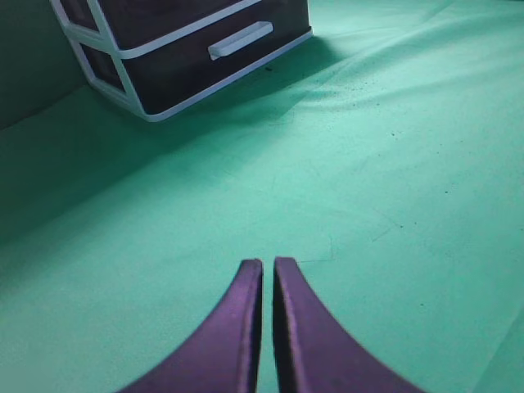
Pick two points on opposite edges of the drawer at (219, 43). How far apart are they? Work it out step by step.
Actual span ≈ 7.5 cm
Edge pixels: (211, 25), (232, 73)
Apparent span = √((232 − 211)² + (73 − 25)²) = 52 px
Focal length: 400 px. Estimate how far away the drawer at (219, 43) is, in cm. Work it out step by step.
Depth = focal length × actual span ÷ apparent span = 400 × 7.5 ÷ 52 = 57.7 cm
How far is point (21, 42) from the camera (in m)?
0.631
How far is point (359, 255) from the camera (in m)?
0.325
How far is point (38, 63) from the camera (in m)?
0.656
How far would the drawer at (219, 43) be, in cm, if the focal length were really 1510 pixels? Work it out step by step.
Depth = focal length × actual span ÷ apparent span = 1510 × 7.5 ÷ 52 = 217.8 cm
